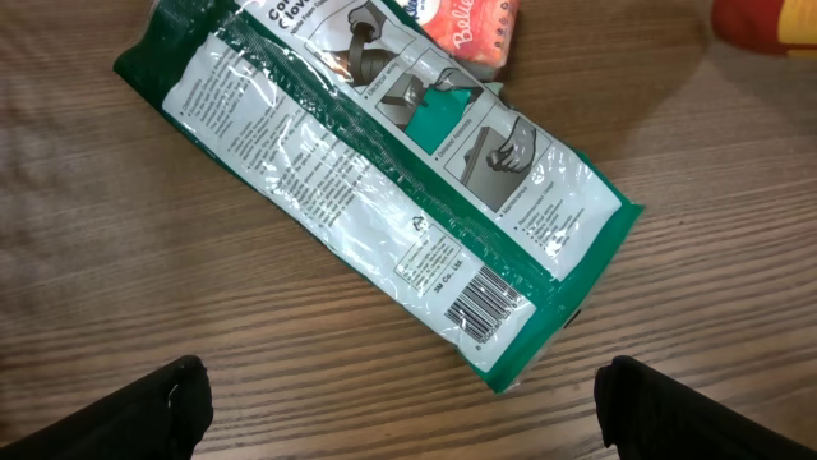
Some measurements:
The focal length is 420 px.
If the photo were a map with north at the top, would the package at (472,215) be south of the barcode?
Answer:
no
Turn the image a quarter turn anticlockwise: which of the barcode or the package is then nearer the right-hand edge?
Answer:
the barcode
